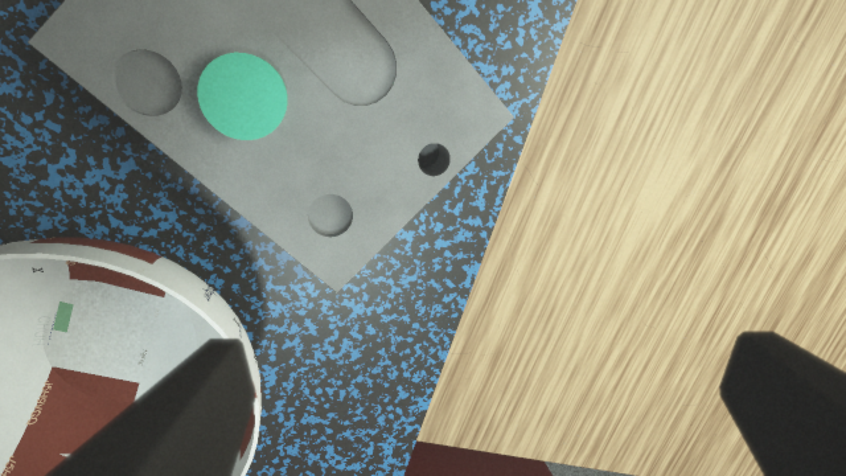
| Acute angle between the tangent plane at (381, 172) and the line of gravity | 90 degrees |
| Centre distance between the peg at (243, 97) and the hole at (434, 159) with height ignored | 4 in |
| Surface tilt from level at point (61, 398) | 36 degrees |
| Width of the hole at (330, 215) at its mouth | 1 in |
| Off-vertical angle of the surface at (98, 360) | 90 degrees |
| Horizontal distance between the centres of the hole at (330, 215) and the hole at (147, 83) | 4 in |
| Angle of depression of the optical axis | 68 degrees |
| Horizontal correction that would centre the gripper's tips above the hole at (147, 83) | 4 in |
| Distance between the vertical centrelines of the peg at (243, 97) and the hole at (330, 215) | 3 in |
